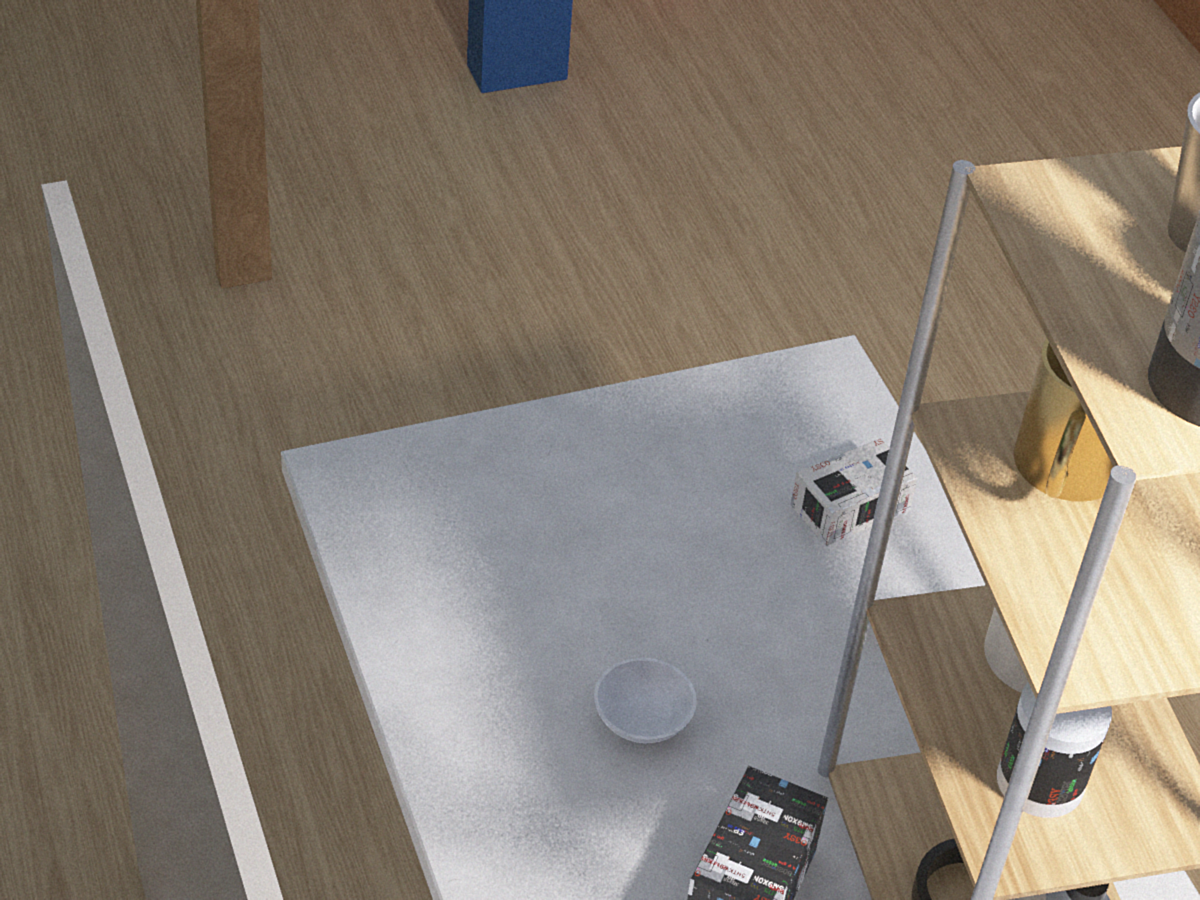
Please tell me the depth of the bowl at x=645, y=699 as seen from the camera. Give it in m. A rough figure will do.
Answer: ~1.9m
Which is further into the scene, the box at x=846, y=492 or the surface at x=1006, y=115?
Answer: the surface at x=1006, y=115
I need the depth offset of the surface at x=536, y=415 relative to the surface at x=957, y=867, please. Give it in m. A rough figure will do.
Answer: ~0.3m
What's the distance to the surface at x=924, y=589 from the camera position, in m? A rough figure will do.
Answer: ~2.0m
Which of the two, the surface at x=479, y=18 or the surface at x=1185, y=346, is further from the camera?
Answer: the surface at x=479, y=18
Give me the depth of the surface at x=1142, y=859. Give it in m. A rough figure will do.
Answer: ~1.6m
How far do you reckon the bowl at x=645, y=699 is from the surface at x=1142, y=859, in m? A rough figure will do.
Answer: ~0.5m
